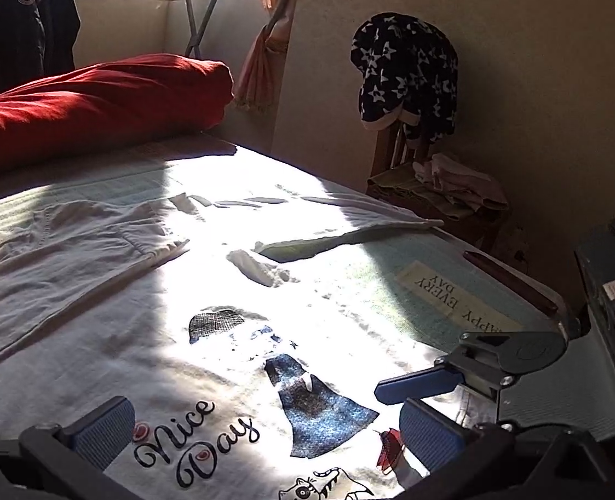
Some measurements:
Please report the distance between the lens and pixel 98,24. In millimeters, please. From where the picture was taken, pixel 98,24 is about 1957 mm away.
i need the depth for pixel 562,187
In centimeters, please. In this image, the depth of pixel 562,187 is roughly 123.6 cm.
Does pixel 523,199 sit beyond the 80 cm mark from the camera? Yes
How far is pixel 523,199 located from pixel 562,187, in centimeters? The actual distance between pixel 523,199 and pixel 562,187 is close to 16.3 cm.
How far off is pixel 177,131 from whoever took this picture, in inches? Pixel 177,131 sits 32.5 in from the camera.
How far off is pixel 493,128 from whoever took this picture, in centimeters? The depth of pixel 493,128 is 134.0 cm.
